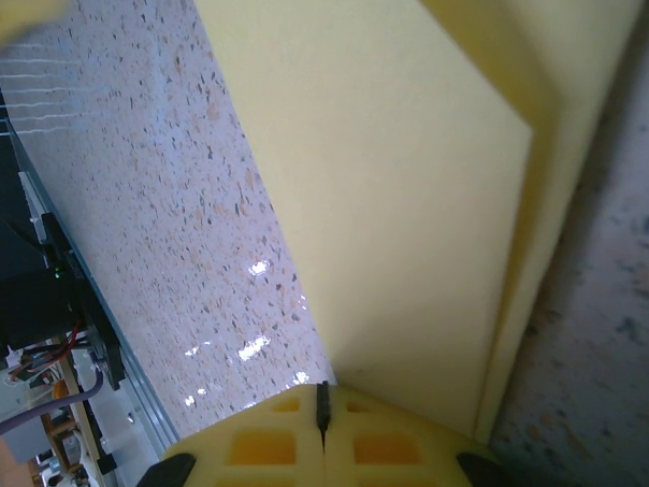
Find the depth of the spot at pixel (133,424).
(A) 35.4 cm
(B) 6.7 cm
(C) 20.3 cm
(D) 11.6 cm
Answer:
(A)
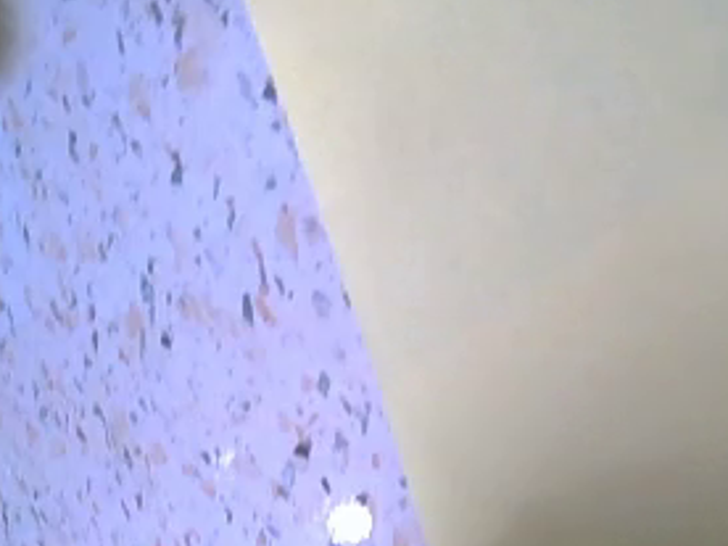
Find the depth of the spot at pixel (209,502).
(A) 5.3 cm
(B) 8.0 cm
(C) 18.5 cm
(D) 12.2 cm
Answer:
(D)
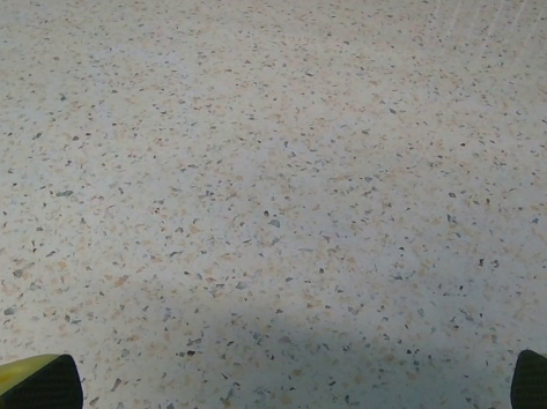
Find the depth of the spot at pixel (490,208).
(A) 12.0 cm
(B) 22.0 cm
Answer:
(B)
